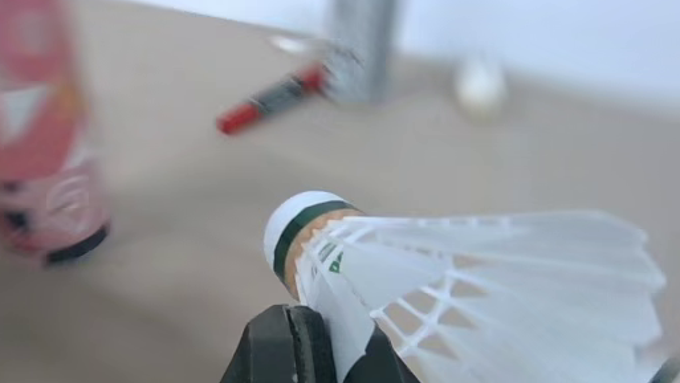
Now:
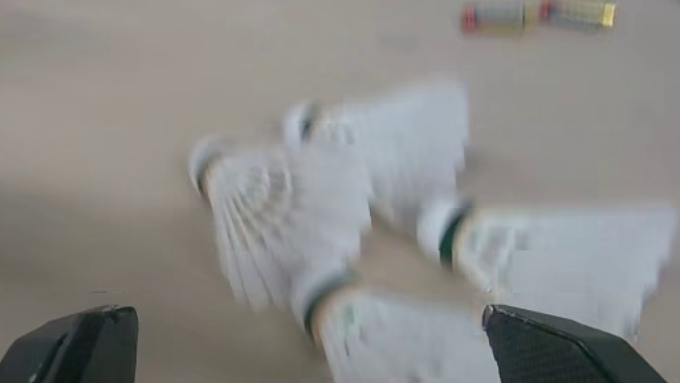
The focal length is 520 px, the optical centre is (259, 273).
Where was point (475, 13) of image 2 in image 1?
out of view
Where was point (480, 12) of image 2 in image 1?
out of view
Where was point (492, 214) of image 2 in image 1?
out of view
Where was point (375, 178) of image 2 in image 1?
out of view
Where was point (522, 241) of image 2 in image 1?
out of view
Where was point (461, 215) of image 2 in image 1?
out of view
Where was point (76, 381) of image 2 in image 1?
on the gripper
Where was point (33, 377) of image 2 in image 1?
on the gripper
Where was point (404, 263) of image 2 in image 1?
out of view
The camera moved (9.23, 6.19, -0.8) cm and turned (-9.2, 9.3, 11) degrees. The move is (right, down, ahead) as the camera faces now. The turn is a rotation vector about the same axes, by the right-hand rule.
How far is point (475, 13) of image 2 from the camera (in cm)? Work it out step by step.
Match in image 1: out of view, so can't triangulate
Depth by eye: about 34.9 cm
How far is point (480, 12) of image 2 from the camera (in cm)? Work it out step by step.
Match in image 1: out of view, so can't triangulate
Depth by eye: about 35.1 cm
